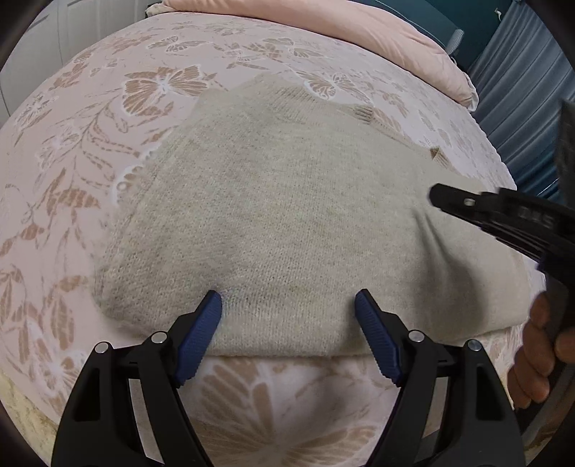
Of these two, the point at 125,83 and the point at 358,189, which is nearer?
the point at 358,189

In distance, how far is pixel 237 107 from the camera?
0.160 meters

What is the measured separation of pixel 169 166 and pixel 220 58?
29.1cm

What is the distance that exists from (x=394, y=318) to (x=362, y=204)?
92mm

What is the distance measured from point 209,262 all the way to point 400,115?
42.4cm

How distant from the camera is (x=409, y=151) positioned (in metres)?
0.258

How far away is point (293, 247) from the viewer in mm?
130

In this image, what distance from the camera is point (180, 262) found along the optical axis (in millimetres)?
107

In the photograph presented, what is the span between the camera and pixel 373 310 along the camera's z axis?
0.095m

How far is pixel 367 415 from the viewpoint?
0.112 m

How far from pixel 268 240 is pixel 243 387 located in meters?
0.090

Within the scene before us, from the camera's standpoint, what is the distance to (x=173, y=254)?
0.348 ft

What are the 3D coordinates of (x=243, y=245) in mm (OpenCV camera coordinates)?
(-25, 7, 123)

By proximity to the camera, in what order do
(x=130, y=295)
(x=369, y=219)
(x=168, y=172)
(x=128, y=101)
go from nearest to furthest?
(x=130, y=295), (x=168, y=172), (x=369, y=219), (x=128, y=101)

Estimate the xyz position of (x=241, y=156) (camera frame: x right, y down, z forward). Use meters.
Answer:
(-0.031, -0.053, 0.144)

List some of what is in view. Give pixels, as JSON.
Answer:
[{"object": "plain pink duvet", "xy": [377, 40]}]

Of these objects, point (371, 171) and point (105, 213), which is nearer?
point (105, 213)

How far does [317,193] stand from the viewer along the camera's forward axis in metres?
0.149
